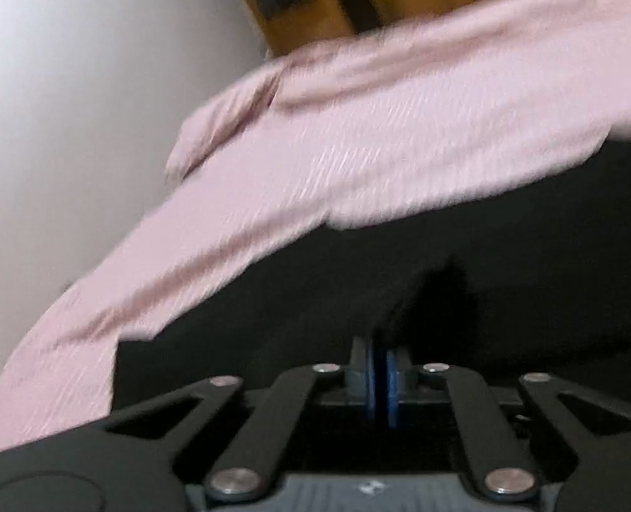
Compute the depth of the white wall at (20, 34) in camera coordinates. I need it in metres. 1.619 metres
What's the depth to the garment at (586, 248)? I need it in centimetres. 24.4 centimetres
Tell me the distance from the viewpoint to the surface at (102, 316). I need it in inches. 21.8 inches
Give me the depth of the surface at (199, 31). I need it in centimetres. 274.5 centimetres
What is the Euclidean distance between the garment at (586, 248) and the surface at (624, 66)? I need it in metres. 0.337 metres
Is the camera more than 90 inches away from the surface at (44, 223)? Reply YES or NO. NO
